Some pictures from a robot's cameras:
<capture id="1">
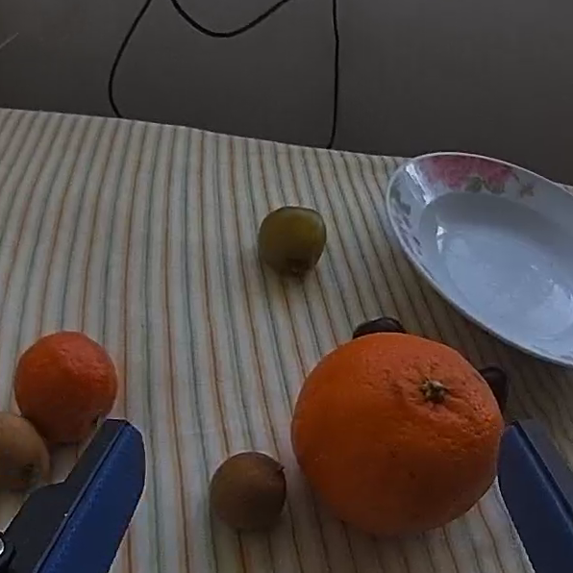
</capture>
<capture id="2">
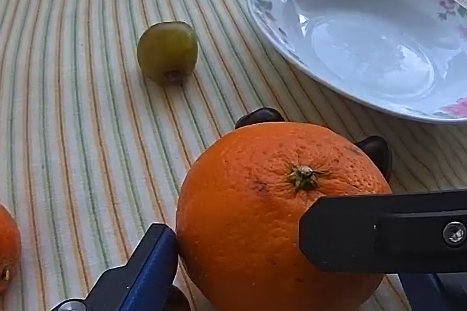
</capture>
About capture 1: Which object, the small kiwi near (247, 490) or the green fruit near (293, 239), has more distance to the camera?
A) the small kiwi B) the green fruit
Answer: B
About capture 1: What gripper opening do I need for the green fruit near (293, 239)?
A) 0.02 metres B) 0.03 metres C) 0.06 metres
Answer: B
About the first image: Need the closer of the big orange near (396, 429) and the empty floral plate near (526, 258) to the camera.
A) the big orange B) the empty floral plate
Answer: A
